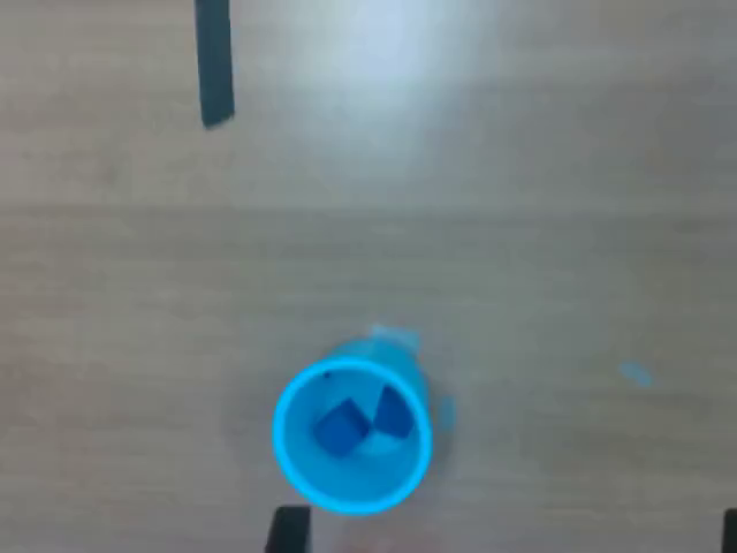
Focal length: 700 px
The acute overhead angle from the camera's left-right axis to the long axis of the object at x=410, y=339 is 19°.
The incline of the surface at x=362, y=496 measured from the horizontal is 88°.
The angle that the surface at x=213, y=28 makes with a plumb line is 90°.
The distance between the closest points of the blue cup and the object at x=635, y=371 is 0.123 m.
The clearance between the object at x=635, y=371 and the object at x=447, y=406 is 0.110 m.
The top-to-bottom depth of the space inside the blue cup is 0.072 m.
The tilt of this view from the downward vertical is 15°.
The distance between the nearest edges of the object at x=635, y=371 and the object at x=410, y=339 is 0.131 m.
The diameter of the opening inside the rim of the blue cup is 0.093 m.
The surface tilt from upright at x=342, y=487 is 1°.
